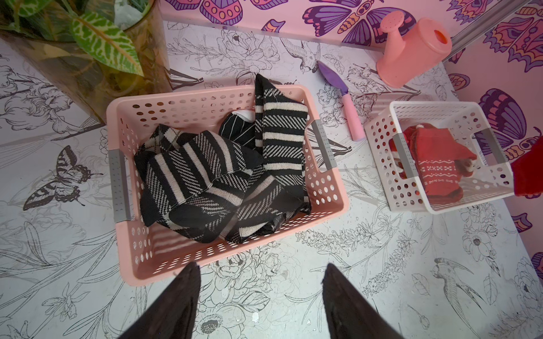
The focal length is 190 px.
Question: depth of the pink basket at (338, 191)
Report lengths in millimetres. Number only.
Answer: 288

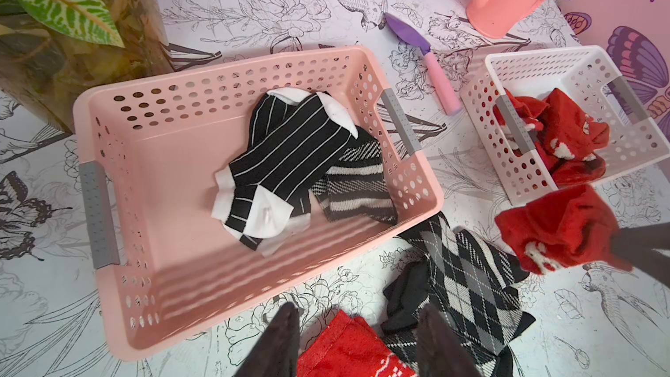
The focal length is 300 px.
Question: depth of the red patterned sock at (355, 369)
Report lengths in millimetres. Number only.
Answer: 273

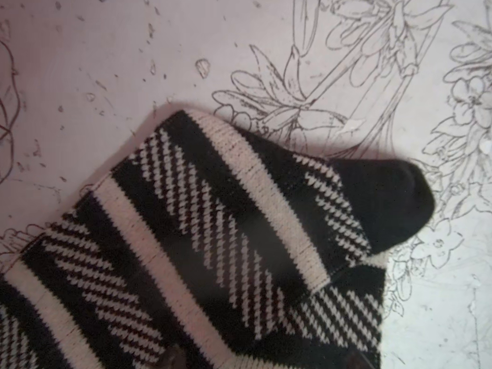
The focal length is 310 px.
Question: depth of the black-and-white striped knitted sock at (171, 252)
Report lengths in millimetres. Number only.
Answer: 108

